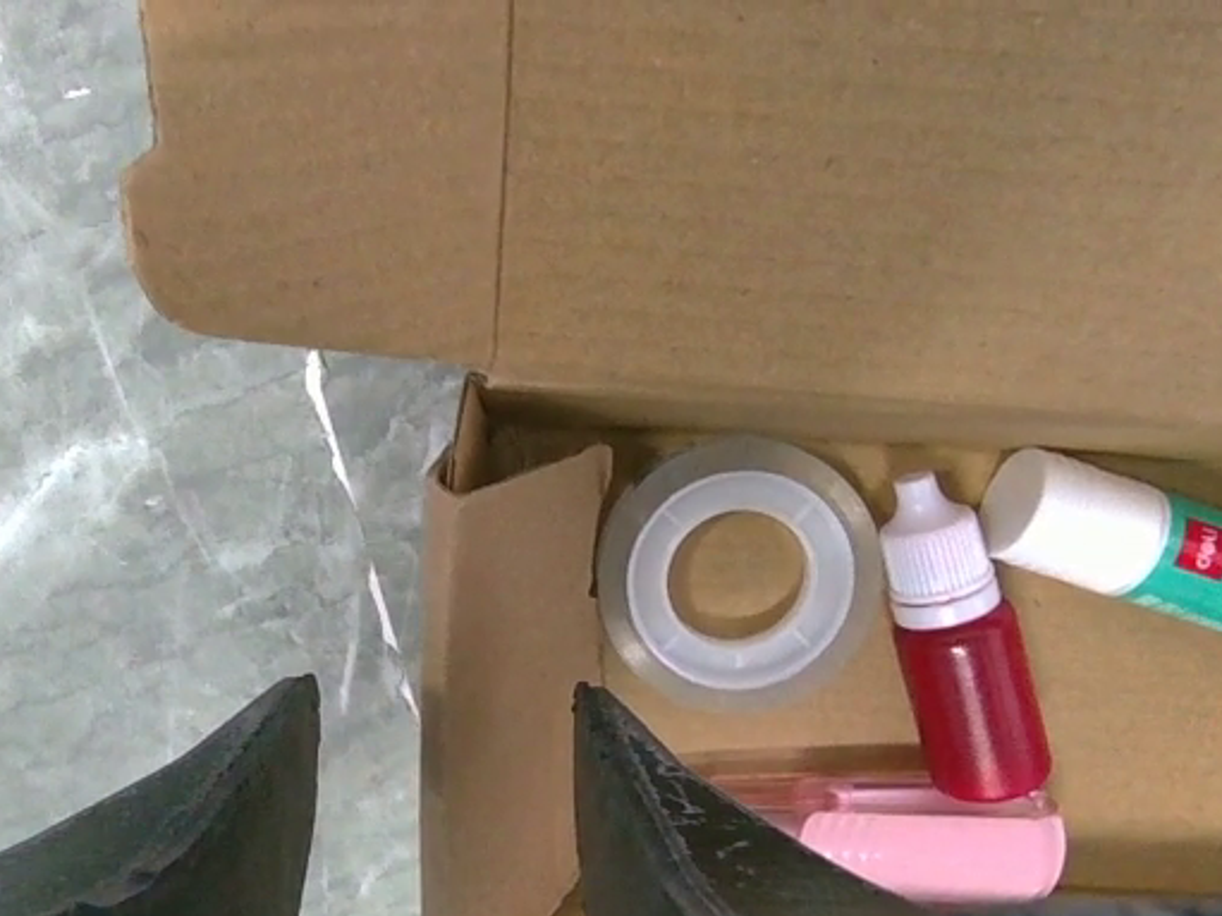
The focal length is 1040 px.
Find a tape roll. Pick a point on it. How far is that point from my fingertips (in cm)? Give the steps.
Where the fingertips would meet: at (445, 702), depth ≈ 14.9 cm
Tape roll: at (732, 477), depth ≈ 17.5 cm
Forward = object depth - fingertip depth = 17.5 - 14.9 = 2.6 cm
Right of the fingertips ≈ 4.8 cm
Down from the fingertips ≈ -3.5 cm
Straight-line distance = sqrt(forward^2 + right^2 + down^2) = sqrt(2.6^2 + 4.8^2 + (-3.5)^2) = 6.5 cm
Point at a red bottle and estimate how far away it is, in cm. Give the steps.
Pixel: (957, 639)
Edge pixels: (915, 474), (999, 800)
Apparent span = sqrt((999 - 915)^2 + (800 - 474)^2) = 337 px
Actual span ≈ 6.0 cm
Distance = focal length * actual span / apparent span = 1040 * 6.0 / 337 = 18.5 cm
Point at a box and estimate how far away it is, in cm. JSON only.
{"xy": [909, 233], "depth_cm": 11.9}
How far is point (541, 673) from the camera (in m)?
0.17
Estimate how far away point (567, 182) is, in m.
0.12
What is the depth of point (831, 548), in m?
0.18
